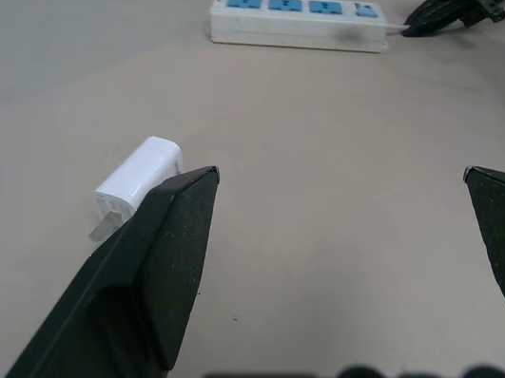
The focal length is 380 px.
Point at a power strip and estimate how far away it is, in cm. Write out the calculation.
Location: (243, 19)
Edges: (211, 16), (386, 27)
Apparent span = √((386 − 211)² + (27 − 16)²) = 175 px
Physical span ≈ 17.0 cm
Distance = focal length × physical span / apparent span = 380 × 17.0 / 175 = 36.9 cm
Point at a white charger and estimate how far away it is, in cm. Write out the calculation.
Location: (155, 161)
Edges: (98, 214), (177, 144)
Apparent span = √((177 − 98)² + (214 − 144)²) = 106 px
Physical span ≈ 5.4 cm
Distance = focal length × physical span / apparent span = 380 × 5.4 / 106 = 19.4 cm
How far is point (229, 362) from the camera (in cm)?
15.8
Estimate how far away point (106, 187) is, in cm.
18.2
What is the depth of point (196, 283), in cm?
8.4
